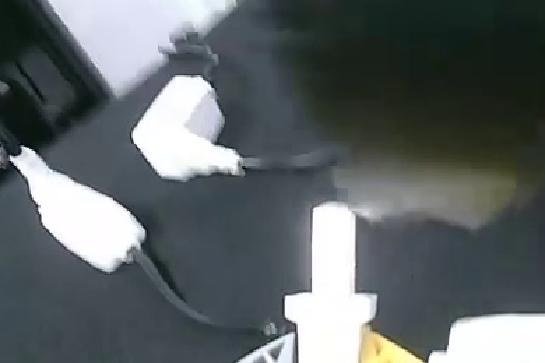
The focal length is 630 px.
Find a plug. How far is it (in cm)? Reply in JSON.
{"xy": [81, 217], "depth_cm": 30.7}
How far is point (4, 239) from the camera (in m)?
0.361
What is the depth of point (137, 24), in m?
1.373
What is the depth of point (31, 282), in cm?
32.8
